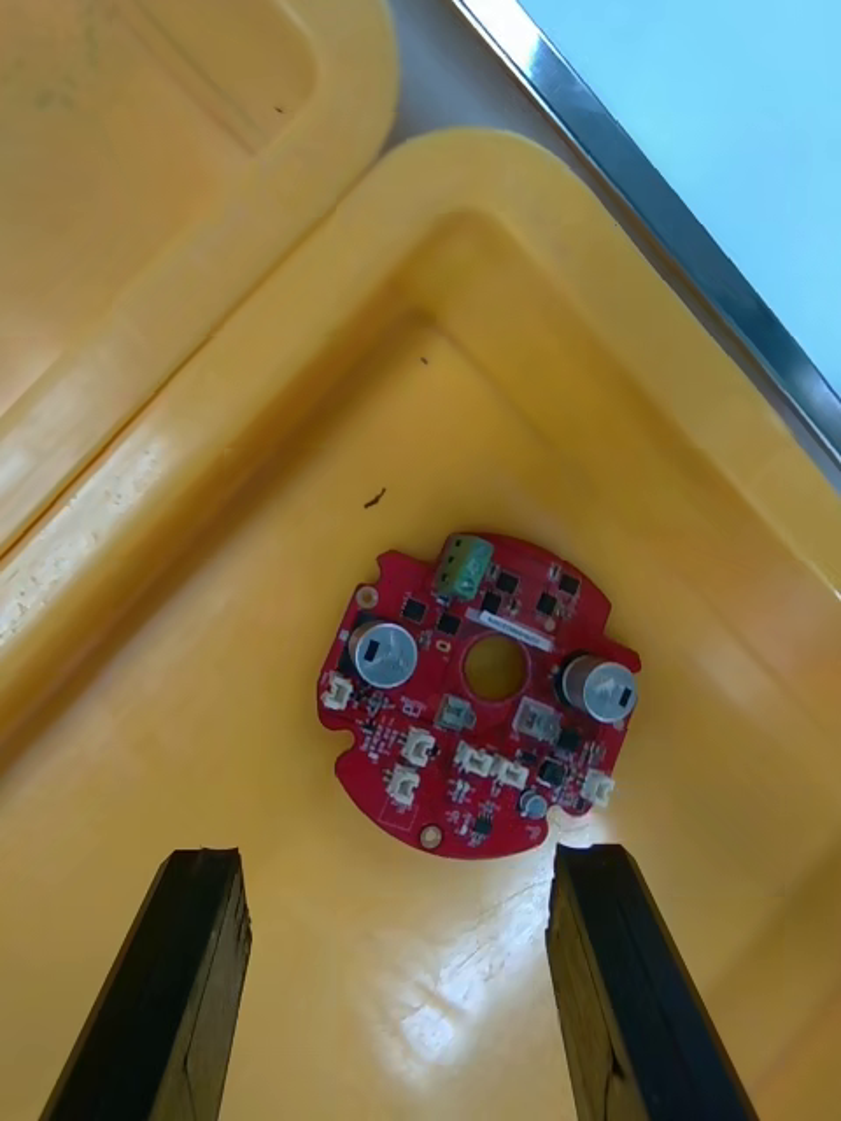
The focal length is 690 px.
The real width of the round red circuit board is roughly 4in.
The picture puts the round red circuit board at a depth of 8in.
